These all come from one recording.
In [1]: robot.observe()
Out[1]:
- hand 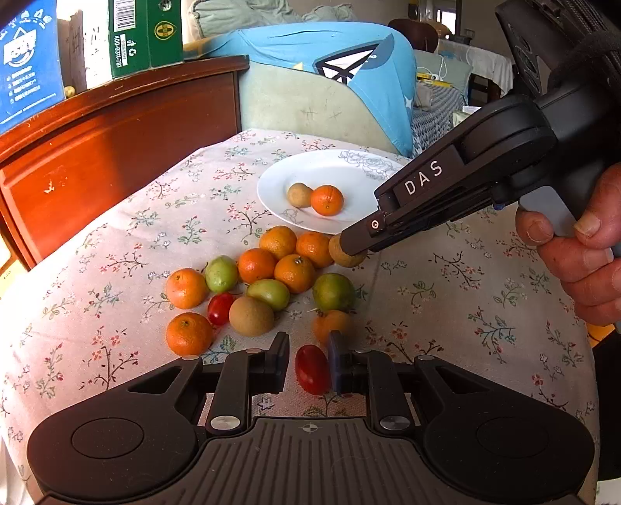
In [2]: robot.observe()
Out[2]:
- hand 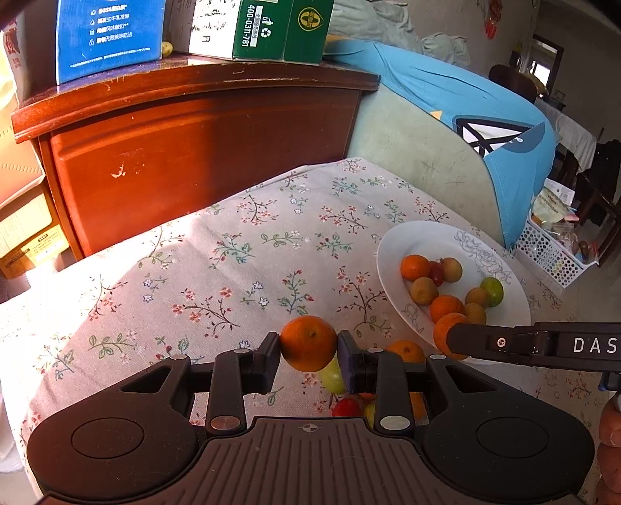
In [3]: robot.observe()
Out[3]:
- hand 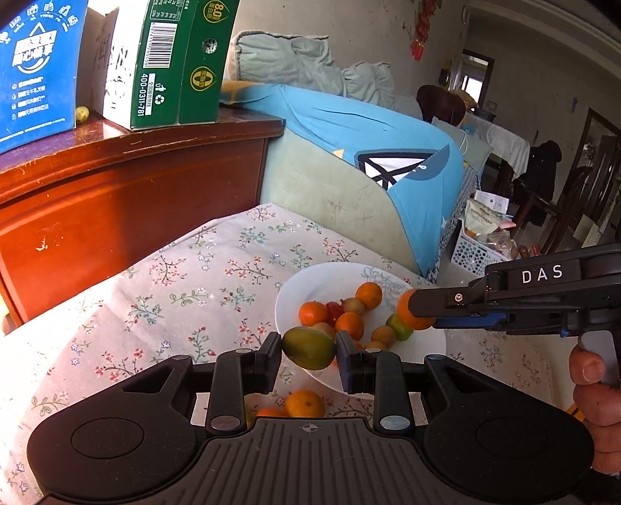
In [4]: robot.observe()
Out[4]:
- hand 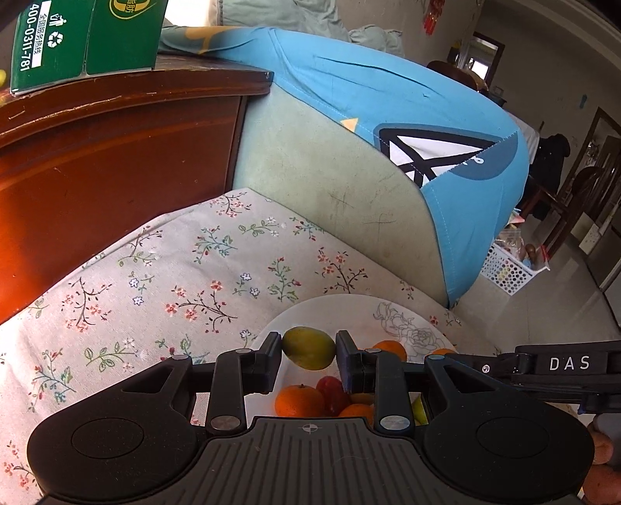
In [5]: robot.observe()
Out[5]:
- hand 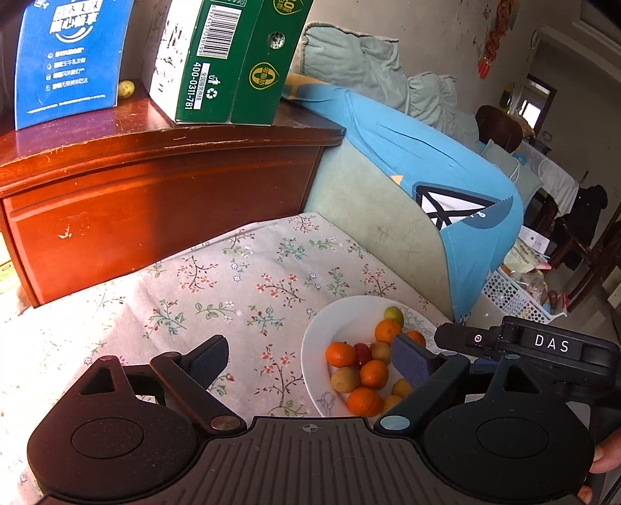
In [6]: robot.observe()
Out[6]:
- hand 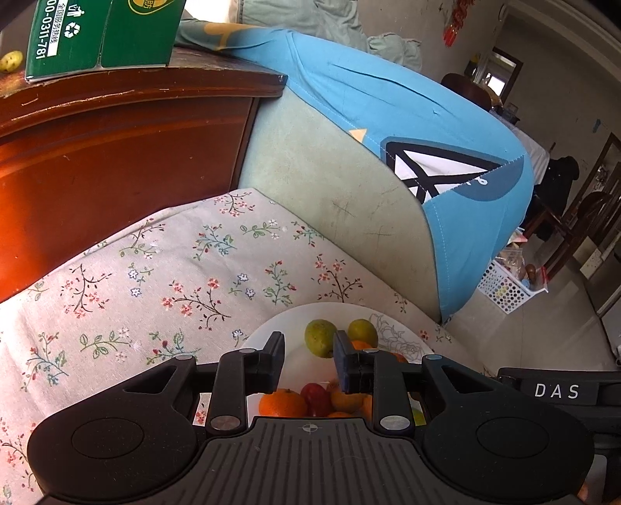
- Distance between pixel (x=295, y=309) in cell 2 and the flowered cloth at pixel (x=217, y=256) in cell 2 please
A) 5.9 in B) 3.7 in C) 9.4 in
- B
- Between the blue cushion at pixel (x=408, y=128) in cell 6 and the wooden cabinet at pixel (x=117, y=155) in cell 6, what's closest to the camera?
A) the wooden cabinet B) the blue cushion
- A
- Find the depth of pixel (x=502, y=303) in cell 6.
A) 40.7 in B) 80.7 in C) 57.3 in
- A
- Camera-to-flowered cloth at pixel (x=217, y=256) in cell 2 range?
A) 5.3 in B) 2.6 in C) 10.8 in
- C
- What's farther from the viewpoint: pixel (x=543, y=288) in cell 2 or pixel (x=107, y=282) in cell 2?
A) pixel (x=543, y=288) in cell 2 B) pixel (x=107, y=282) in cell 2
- A
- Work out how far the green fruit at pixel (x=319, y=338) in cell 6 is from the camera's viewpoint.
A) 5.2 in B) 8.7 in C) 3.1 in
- B
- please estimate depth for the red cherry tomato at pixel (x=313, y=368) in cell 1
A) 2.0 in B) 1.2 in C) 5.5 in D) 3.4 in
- C
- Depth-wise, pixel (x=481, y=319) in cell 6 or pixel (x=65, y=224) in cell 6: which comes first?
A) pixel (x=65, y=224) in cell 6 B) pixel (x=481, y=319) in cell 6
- A
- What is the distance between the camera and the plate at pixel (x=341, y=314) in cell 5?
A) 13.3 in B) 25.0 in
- A
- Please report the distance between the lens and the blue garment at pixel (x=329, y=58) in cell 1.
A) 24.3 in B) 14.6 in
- B
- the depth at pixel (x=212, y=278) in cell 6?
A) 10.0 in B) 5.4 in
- A
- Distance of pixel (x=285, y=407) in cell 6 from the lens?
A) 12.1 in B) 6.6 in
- B
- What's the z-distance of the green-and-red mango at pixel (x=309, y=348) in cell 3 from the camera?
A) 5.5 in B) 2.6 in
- A
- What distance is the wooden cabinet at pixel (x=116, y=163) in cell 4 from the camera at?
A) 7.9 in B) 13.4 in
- A
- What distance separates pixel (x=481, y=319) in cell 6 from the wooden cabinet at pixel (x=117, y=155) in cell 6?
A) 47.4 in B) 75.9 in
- A
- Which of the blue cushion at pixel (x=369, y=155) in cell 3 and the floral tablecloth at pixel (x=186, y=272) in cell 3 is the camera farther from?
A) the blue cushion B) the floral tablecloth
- A
